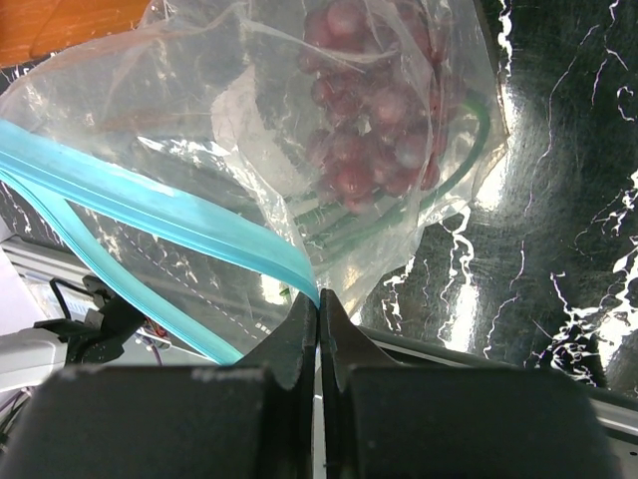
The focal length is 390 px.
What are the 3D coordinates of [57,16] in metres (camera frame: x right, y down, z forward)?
(-0.158, -0.136, 0.231)

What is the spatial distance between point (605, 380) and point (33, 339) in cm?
61.4

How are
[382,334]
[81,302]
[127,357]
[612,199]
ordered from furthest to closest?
[127,357]
[81,302]
[382,334]
[612,199]

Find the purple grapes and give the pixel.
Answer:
[369,120]

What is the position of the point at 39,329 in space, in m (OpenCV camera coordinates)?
(-0.353, 0.107, 0.481)

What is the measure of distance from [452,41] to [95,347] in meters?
0.542

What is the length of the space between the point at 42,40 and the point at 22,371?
0.383 meters

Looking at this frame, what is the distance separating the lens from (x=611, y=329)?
0.329 metres

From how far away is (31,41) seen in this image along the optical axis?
0.224 metres

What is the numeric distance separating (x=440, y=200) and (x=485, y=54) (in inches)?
4.28

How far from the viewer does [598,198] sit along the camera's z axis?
0.907ft

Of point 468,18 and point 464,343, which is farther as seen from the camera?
point 464,343

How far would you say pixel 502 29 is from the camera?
24.4 cm

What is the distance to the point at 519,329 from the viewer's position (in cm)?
36.6

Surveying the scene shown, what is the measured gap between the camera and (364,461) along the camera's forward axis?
2.9cm

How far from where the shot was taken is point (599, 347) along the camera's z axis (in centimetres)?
34.3

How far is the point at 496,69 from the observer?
0.257 meters
